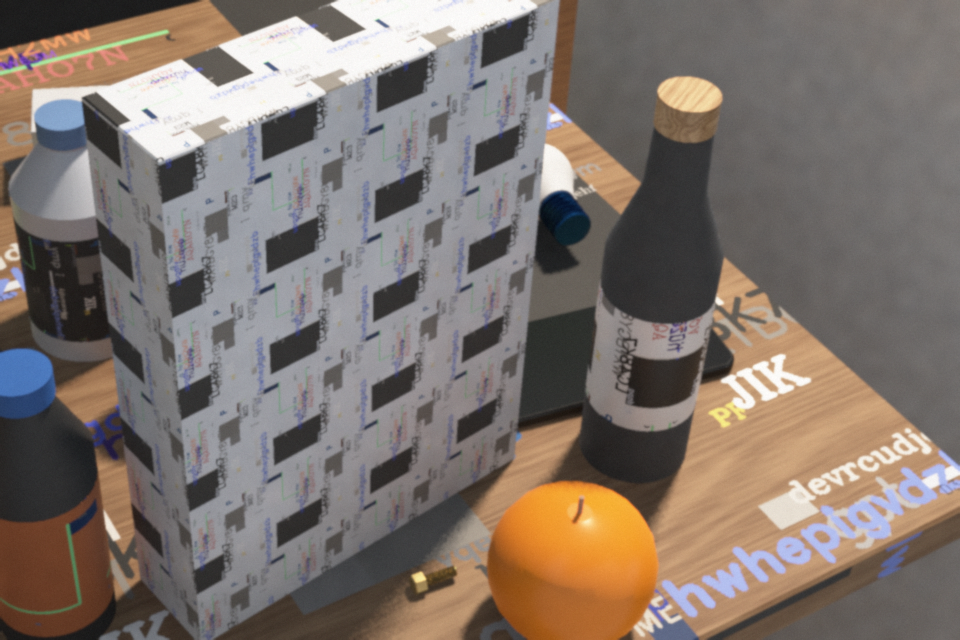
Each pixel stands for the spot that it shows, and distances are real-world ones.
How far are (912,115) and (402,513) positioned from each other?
1.723 ft

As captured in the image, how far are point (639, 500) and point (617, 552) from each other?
0.12 m

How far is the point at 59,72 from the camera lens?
116.6cm

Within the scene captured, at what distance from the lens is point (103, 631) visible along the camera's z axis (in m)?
0.79

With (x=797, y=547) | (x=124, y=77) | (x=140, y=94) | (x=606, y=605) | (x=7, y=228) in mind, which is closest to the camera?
(x=140, y=94)

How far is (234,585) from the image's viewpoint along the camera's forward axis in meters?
0.78

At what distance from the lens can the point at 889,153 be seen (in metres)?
1.19

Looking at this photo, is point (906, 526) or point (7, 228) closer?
point (906, 526)

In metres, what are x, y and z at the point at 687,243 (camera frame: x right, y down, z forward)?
(0.101, -0.037, 0.793)

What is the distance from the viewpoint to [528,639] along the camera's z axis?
2.583ft

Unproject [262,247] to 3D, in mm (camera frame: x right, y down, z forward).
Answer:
(-89, -30, 668)

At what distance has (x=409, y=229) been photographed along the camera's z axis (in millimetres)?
728

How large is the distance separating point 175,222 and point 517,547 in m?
0.24

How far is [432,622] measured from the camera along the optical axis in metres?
0.81

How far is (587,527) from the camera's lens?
0.76 m

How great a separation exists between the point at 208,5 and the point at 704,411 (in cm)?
54.2

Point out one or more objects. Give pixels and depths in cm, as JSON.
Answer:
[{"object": "bottle", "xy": [61, 238], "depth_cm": 88.1}]

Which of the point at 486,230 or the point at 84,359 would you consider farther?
the point at 84,359
